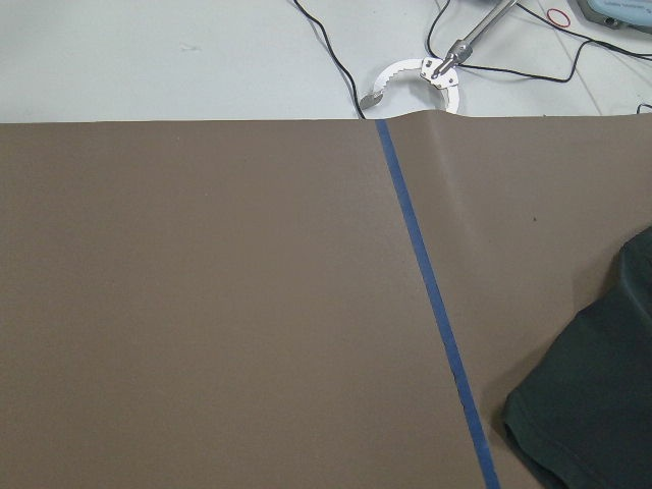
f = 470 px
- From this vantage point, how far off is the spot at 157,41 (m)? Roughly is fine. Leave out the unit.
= 0.56
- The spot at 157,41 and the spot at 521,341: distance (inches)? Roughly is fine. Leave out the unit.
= 20
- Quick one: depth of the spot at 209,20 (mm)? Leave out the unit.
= 595
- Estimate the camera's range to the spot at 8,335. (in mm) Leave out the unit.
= 291
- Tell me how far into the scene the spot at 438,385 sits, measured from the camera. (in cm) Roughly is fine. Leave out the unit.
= 34
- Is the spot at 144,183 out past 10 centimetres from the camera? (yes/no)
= Yes
